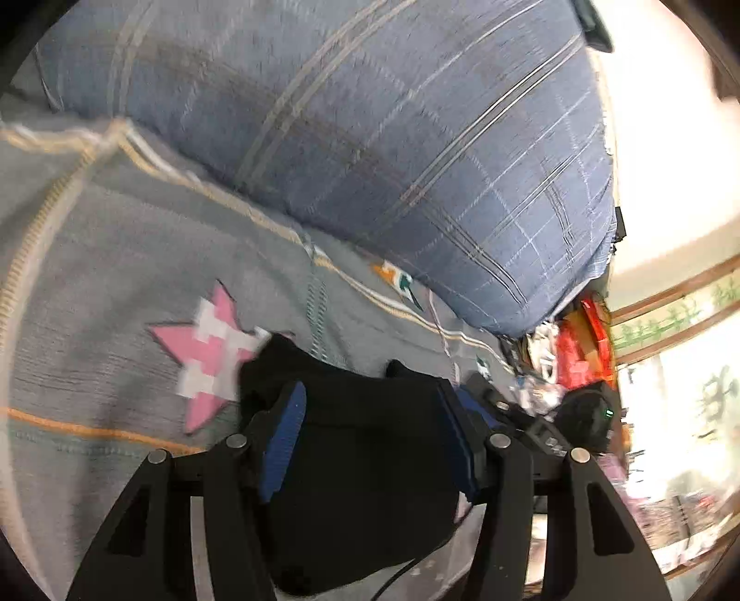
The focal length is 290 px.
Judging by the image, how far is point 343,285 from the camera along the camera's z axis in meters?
0.286

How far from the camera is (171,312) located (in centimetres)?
14.5

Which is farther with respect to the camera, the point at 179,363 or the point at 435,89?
the point at 435,89

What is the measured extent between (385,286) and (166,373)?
0.271 metres

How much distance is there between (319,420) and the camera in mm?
185

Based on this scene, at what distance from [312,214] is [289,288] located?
10.6cm

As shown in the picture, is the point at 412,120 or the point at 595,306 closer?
the point at 412,120

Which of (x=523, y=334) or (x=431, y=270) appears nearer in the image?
(x=431, y=270)

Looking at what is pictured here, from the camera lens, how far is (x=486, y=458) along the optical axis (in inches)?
2.89

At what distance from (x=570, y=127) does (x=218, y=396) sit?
490 millimetres

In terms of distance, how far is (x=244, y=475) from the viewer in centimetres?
6.4

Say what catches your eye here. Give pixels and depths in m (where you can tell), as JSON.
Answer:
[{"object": "big blue plaid pillow", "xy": [393, 152], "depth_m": 0.242}, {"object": "grey patterned bedspread", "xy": [115, 277]}, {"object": "black pants", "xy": [365, 467]}]

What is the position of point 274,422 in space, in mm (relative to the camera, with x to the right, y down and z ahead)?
(-31, 37, 86)

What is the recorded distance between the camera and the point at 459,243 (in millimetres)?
372

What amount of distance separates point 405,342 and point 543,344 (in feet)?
2.085

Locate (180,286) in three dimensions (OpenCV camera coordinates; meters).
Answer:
(-0.122, -0.015, 0.155)

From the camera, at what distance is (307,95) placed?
0.176 meters

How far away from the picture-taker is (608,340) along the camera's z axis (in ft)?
2.019
